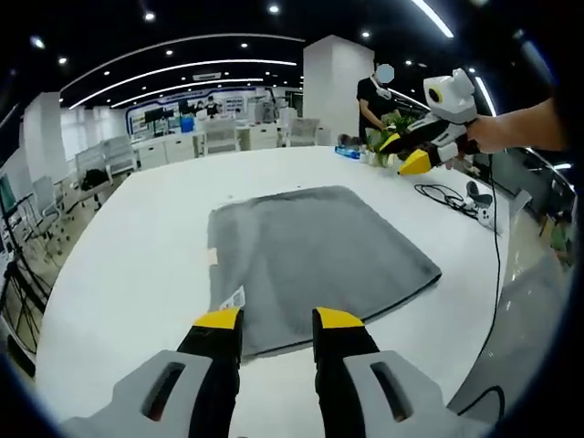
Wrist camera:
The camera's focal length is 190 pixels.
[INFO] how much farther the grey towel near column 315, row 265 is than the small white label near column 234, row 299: 6.3 centimetres
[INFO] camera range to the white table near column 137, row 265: 27.0 centimetres
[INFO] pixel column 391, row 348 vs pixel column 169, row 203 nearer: pixel column 391, row 348
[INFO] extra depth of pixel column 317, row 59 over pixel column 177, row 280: 245.2 centimetres
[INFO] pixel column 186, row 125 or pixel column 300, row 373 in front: pixel column 300, row 373
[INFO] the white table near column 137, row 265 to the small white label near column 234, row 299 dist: 20.7 centimetres
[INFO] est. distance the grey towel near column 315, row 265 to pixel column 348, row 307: 9.0 centimetres
